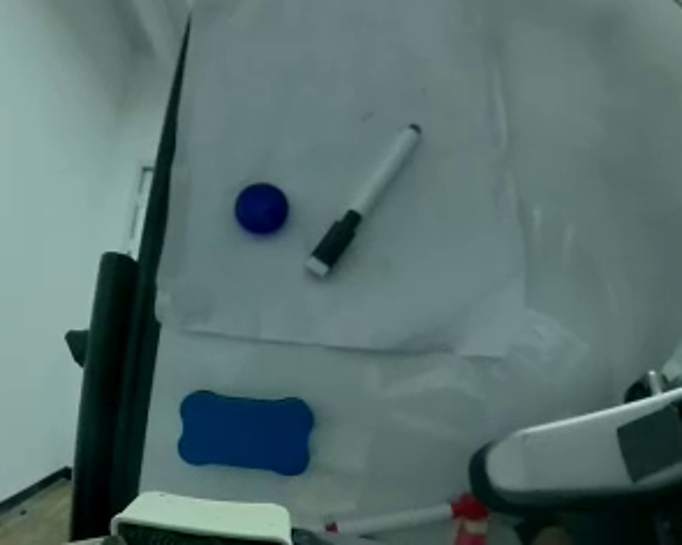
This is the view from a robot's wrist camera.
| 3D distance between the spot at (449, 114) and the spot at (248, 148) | 13.1 centimeters |
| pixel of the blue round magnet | (260, 211) |
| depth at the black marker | 20.6 centimeters |
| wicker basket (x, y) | Not in this picture |
